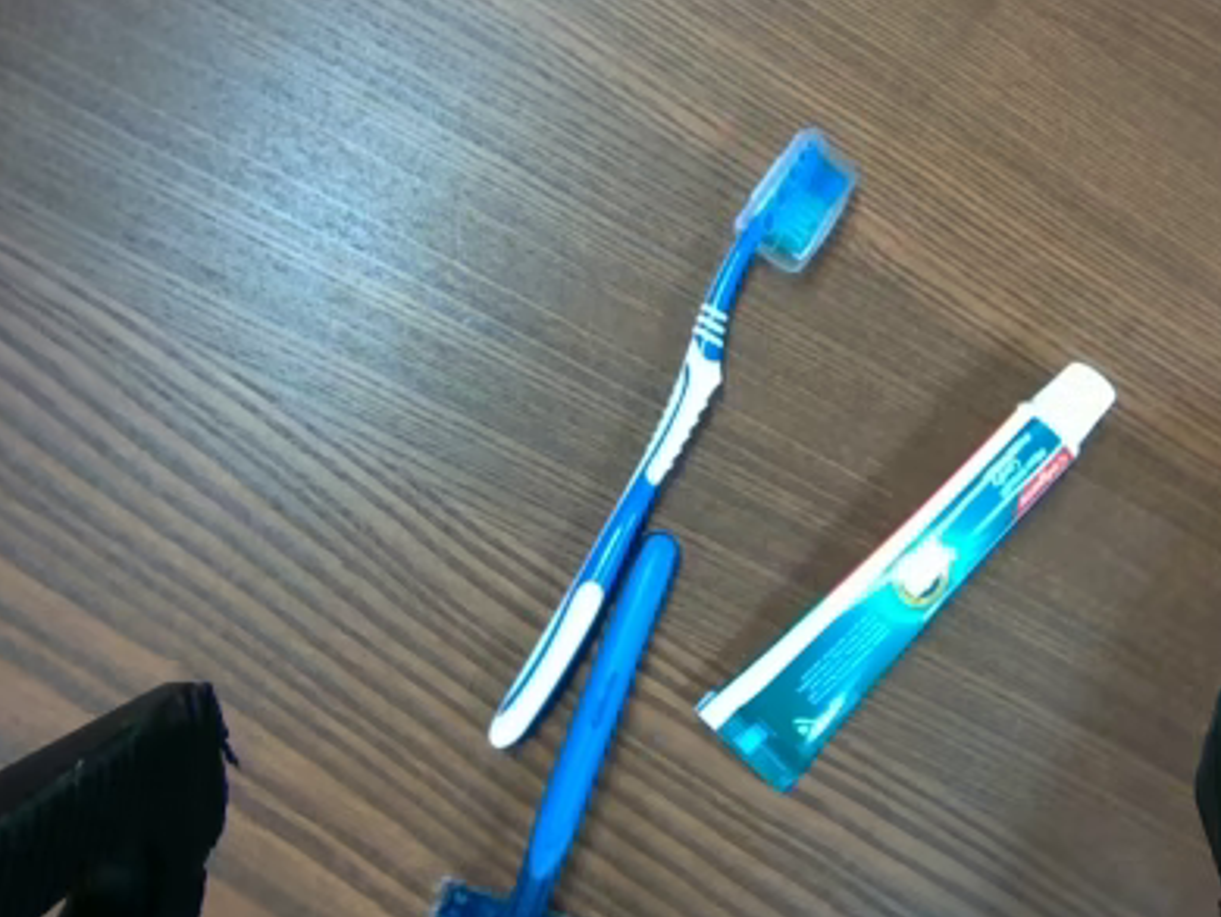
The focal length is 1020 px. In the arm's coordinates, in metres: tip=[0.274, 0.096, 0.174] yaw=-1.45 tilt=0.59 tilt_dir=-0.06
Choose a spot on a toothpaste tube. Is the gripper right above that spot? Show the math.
Toothpaste tube: pixel (774, 715)
Spot straight below the gripper: (631, 584)
Error right in the image ≈ 0.039 m
Error up in the image ≈ -0.035 m
Image right, in the arm's axes = (cos(yaw), sin(yaw)) = (cos(-1.45), sin(-1.45)) = (0.121, -0.993)
Image up, in the arm's axes = (-sin(yaw), cos(yaw)) = (0.993, 0.121)
Move = error right × image right + error up × image up = 0.039 × (0.121, -0.993) + (-0.035) × (0.993, 0.121) = (-0.030, -0.043) m
Goal = tip + move = (0.274, 0.096) + (-0.030, -0.043) = (0.244, 0.053) m
Distance to move = √((-0.030)² + (-0.043)²) = 0.052 m
Lined up (within 0.02 m)? 0.052 ≥ 0.02, so no
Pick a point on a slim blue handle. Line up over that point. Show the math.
Slim blue handle: pixel (608, 683)
Spot straight below the gripper: (631, 584)
Error right in the image ≈ -0.005 m
Error up in the image ≈ -0.025 m
Image right, in the arm's axes = (cos(yaw), sin(yaw)) = (cos(-1.45), sin(-1.45)) = (0.121, -0.993)
Image up, in the arm's axes = (-sin(yaw), cos(yaw)) = (0.993, 0.121)
Move = error right × image right + error up × image up = -0.005 × (0.121, -0.993) + (-0.025) × (0.993, 0.121) = (-0.025, 0.002) m
Goal = tip + move = (0.274, 0.096) + (-0.025, 0.002) = (0.249, 0.098) m
Distance to move = √((-0.025)² + 0.002²) = 0.025 m
Lined up before moving (within 0.02 m)? 0.025 ≥ 0.02, so no
